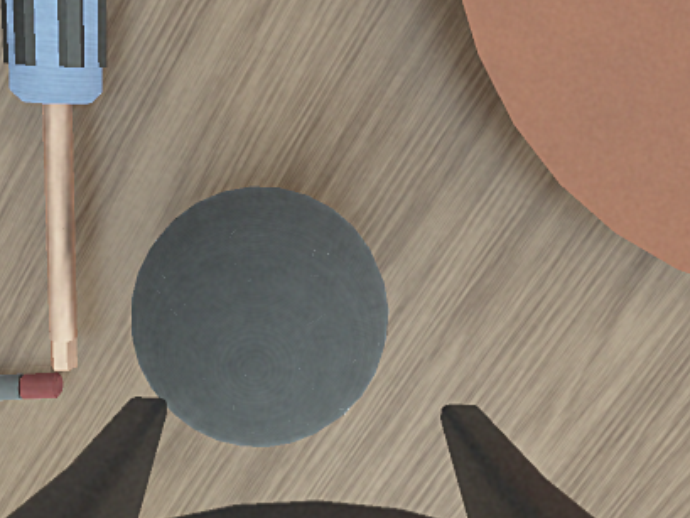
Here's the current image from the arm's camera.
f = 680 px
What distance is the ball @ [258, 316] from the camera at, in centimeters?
15.2 cm

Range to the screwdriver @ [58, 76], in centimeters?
17.3 cm

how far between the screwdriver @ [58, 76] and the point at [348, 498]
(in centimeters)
16.8 cm

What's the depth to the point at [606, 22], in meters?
0.198 m

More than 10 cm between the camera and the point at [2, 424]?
yes

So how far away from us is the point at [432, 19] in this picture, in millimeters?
201 mm

